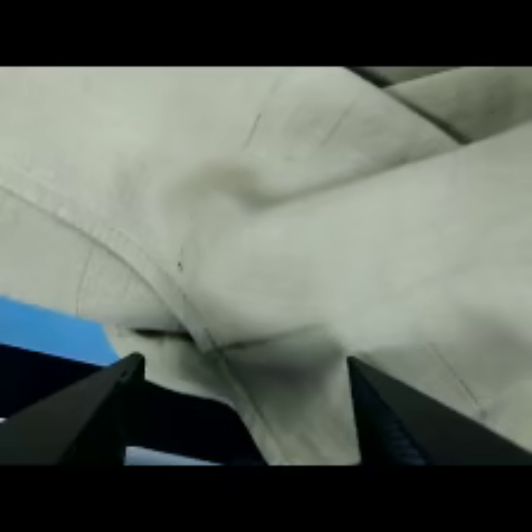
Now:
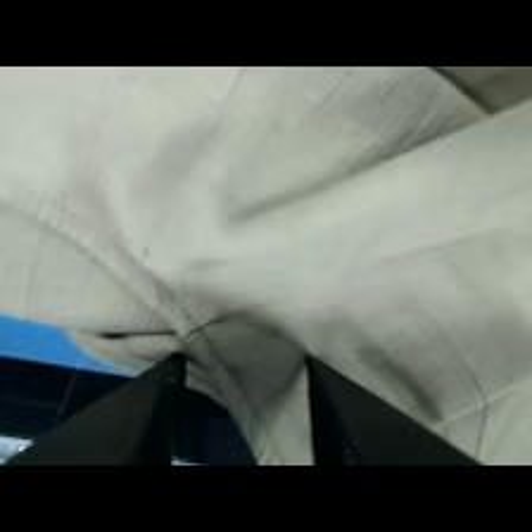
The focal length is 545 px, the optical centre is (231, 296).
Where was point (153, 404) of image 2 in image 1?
on the gripper
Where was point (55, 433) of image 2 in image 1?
on the gripper
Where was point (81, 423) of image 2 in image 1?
on the gripper
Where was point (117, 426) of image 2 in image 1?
on the gripper
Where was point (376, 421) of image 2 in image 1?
on the gripper
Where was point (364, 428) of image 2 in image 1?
on the gripper
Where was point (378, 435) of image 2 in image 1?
on the gripper
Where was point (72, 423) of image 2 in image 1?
on the gripper
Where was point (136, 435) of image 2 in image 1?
on the gripper
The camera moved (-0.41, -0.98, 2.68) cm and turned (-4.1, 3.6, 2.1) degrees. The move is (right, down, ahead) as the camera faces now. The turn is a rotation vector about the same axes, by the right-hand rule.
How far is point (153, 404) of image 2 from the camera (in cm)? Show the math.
In image 1: it moves with the camera, so can't triangulate
Estimated depth ≈ 15.1 cm
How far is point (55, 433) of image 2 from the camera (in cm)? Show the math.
In image 1: it moves with the camera, so can't triangulate
Estimated depth ≈ 13.0 cm
